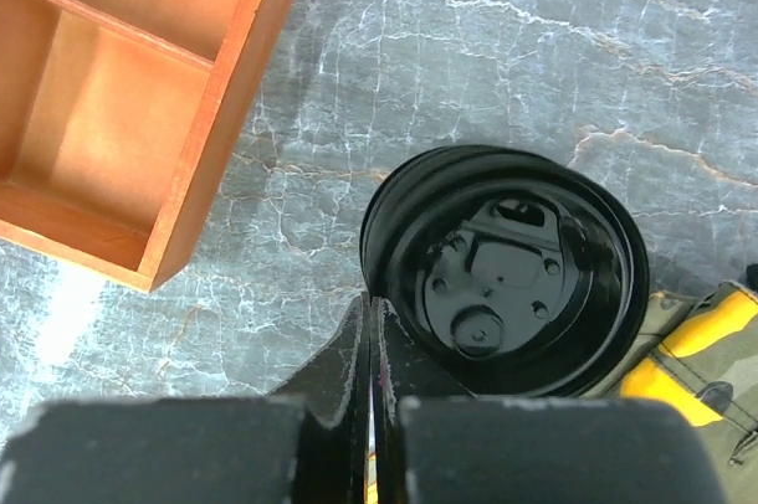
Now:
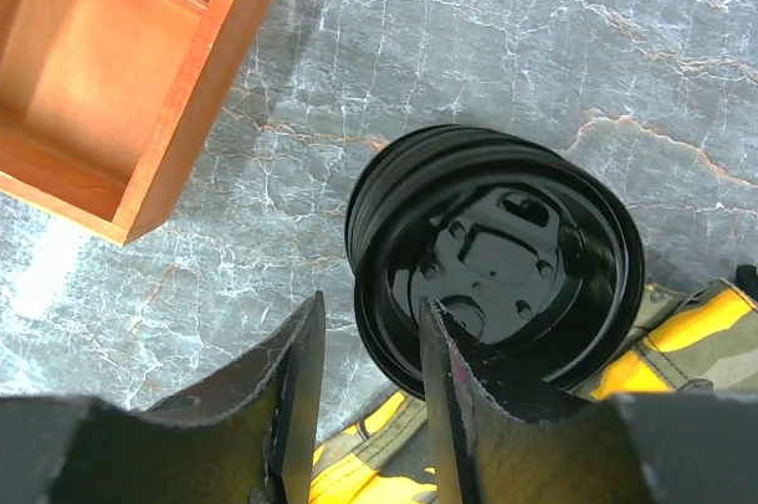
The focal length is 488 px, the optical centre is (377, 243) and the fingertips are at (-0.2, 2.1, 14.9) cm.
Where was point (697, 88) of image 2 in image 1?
[688, 97]
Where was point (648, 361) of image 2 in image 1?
[664, 368]
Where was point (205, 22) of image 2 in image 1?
[213, 80]
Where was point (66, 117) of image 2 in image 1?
[88, 174]
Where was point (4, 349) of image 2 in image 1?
[40, 399]
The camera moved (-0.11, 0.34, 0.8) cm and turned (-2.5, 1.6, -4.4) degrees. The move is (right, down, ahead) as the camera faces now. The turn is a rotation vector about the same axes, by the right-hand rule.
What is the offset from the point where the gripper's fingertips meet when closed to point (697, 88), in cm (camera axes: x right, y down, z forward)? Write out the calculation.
Same point in image 1: (688, 97)
Lens distortion: small
Without the rotation = (688, 97) rotated by (2.5, -1.6, 4.4) degrees = (684, 100)
Parallax in x = 684 − 697 = -13 px
Pixels from centre = 684 − 377 = 307 px
Depth = (focal length × move right − pixels from centre × move ahead) ÷ parallax = (488 × (-0.11) − 307 × 0.8) ÷ (-13) = (-53.68 − 245.6) ÷ (-13) = -299.28 ÷ (-13) = 23.0 cm
Right of the camera ≈ 15.3 cm
Down from the camera ≈ -7.4 cm
From the fingertips = (right, down, depth) − fingertips = (15.3, -7.4, 23.0) − (-0.2, 2.1, 14.9) = (15.5, -9.5, 8.1) cm
Would the fingertips close on that exact spot? no
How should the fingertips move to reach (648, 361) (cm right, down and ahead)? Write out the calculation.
Same point in image 1: (664, 368)
Lens distortion: small, but the point shifts too little to triangulate reliably
Estimated depth ≈ 20.7 cm
Right of the camera = (x − centre x) × depth ÷ focal length = (648 − 377) × 20.7 ÷ 488 = 11.5 cm
Down from the camera = (y − centre y) × depth ÷ focal length = (361 − 243) × 20.7 ÷ 488 = 5.0 cm
From the fingertips = (right, down, depth) − fingertips = (11.5, 5.0, 20.7) − (-0.2, 2.1, 14.9) = (11.7, 2.9, 5.8) cm
Would the fingertips close on that exact spot? no
